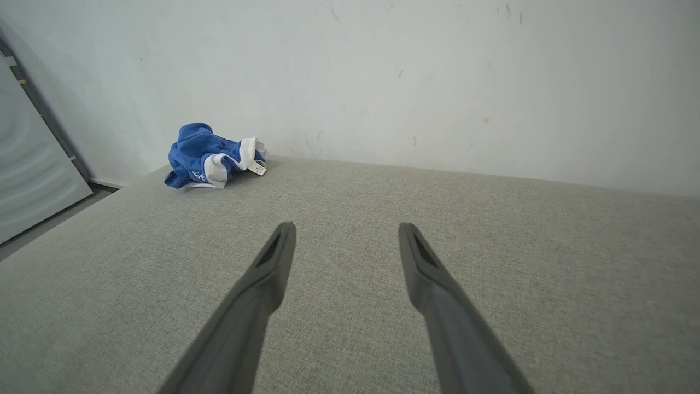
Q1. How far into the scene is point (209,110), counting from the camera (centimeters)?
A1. 76.1 cm.

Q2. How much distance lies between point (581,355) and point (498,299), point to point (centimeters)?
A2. 5.7 cm.

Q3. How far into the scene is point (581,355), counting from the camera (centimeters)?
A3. 16.6 cm.

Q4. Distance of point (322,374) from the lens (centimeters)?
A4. 17.9 cm.

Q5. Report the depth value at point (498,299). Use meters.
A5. 0.205 m.

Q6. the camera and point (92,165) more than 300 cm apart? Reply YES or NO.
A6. NO.

